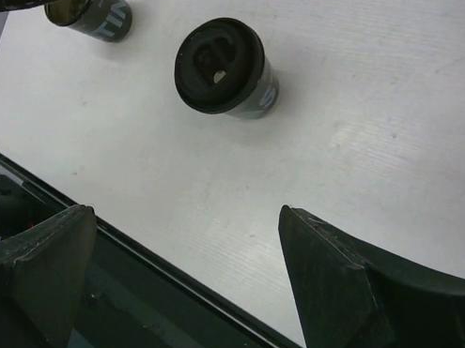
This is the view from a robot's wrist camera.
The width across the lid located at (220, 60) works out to 8 centimeters.
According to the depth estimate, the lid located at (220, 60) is 32 centimeters from the camera.
